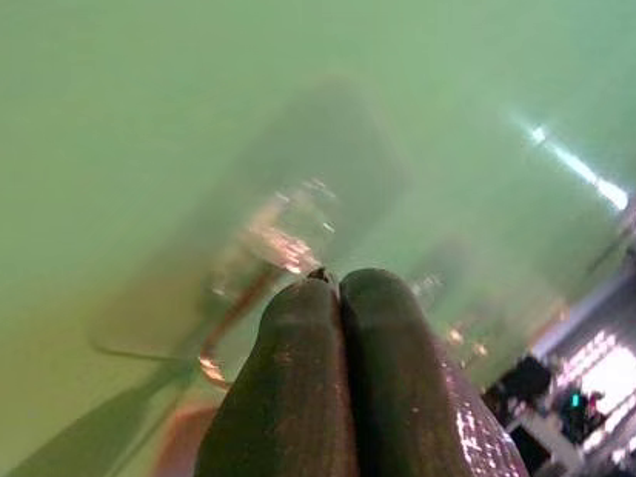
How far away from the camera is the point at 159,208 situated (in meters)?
0.083

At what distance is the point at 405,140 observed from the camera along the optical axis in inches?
4.60

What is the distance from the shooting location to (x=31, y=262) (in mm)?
72

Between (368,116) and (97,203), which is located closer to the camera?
(97,203)

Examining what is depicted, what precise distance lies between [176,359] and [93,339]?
22 millimetres

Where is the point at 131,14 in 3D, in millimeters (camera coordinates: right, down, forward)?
(-20, -24, 65)

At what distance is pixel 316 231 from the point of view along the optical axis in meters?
0.115

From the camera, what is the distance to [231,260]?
0.103m

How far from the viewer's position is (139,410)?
0.108 m

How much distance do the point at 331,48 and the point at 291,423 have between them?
2.10 inches

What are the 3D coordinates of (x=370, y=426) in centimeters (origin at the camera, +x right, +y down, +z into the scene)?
(0.6, 2.0, 6.7)

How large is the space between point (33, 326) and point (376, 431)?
0.045m

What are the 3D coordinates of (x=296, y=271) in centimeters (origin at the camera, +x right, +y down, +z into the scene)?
(-0.4, 0.6, 11.7)

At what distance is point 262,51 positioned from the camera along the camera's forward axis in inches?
3.18

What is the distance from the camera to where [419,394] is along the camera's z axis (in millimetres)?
67

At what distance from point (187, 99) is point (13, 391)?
46mm

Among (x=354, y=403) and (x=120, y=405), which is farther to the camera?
(x=120, y=405)

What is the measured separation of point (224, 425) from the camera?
6.8 cm

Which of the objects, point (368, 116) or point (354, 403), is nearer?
point (354, 403)

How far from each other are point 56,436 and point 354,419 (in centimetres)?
5.3

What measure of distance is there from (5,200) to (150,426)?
0.205ft
